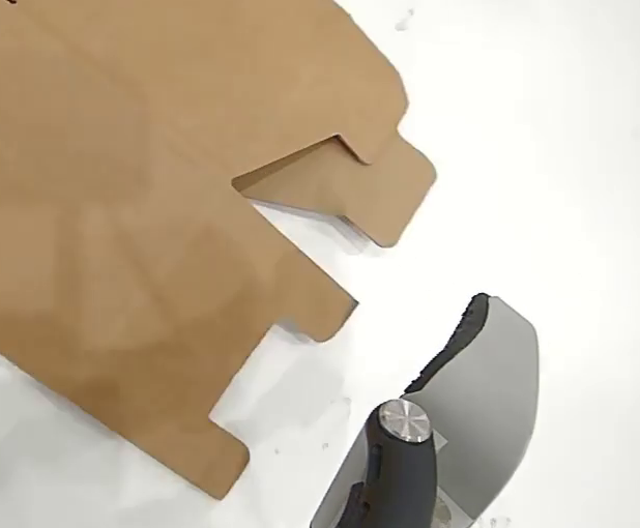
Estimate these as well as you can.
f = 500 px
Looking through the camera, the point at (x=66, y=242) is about 140mm away.
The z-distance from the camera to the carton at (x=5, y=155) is 134mm.
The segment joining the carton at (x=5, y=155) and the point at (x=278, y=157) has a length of 92mm.
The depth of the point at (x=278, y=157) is 181mm.
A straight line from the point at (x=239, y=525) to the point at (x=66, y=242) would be 106mm long.
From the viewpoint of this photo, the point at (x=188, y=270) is 158mm away.
